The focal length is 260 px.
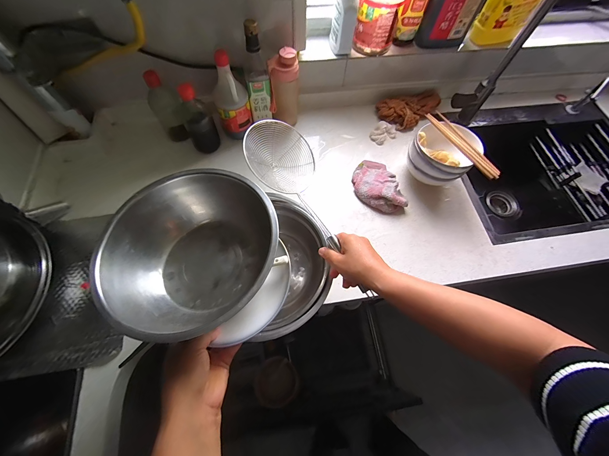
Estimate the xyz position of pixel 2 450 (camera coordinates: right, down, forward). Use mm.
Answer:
(-530, 390, 452)

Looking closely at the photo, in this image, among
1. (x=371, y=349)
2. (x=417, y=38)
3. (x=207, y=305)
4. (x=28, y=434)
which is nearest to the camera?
(x=207, y=305)

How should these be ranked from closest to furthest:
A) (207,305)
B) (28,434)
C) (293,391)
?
(207,305)
(28,434)
(293,391)

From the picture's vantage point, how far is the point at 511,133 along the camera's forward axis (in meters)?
0.888

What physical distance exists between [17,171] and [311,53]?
774mm

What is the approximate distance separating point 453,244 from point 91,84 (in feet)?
3.272

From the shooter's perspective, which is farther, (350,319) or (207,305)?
(350,319)

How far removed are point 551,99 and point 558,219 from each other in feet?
1.397

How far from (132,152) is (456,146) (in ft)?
2.802

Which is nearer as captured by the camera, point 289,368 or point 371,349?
point 289,368

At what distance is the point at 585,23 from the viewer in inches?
32.52

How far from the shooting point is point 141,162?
0.716 m

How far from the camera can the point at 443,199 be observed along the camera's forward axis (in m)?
0.698

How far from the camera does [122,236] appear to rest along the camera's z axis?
34.1 centimetres

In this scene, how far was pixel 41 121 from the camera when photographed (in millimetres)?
620

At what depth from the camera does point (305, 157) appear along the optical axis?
52.6 centimetres

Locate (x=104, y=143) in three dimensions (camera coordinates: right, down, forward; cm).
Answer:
(-55.9, -23.6, 71.8)

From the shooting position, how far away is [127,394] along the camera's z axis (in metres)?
0.513

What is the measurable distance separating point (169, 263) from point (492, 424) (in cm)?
149.1

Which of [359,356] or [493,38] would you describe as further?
[359,356]

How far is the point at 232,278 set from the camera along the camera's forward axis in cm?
36.3

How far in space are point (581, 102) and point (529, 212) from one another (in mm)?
397

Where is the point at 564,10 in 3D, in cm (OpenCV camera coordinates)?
(83.3, -69.7, 82.4)
